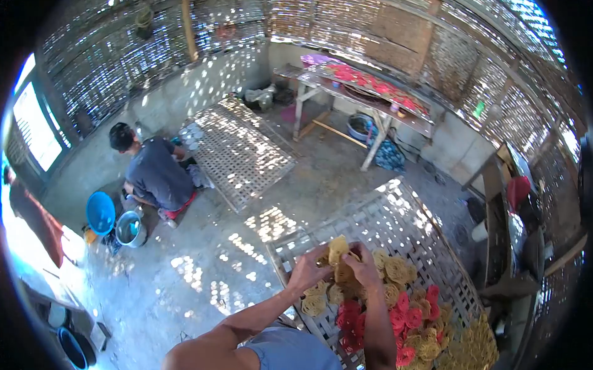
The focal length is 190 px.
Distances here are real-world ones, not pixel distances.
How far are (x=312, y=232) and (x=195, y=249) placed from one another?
3.749 feet

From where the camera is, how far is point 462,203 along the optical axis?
1.490 m

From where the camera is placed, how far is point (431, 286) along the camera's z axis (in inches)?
17.85

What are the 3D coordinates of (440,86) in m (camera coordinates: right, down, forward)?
(1.408, -0.956, 1.293)

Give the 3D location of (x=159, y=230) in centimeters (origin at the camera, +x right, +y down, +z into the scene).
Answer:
(-113.5, 38.1, 126.8)

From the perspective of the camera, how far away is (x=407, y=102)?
1128 millimetres

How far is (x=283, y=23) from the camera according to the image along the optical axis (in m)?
1.654

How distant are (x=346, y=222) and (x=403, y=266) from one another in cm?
24.1

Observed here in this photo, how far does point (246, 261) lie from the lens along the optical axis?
1273 mm

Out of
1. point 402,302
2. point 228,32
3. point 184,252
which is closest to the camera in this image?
point 402,302

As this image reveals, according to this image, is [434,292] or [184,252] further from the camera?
[184,252]

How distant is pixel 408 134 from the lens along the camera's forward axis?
1828mm

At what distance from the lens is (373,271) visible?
16.23 inches

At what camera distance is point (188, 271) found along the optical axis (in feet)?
3.754

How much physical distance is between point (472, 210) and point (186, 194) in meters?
2.678

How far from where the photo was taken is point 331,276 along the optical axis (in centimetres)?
48.4

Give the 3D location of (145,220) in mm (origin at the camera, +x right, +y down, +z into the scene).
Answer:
(-1291, 308, 1251)

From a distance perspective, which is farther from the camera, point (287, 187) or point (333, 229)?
point (287, 187)

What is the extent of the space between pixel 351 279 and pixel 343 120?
1.859m

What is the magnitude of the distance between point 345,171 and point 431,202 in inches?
39.33

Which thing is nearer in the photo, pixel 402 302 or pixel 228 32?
pixel 402 302

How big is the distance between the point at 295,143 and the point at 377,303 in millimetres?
1647

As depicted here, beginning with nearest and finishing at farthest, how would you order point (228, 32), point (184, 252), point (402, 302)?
1. point (402, 302)
2. point (184, 252)
3. point (228, 32)
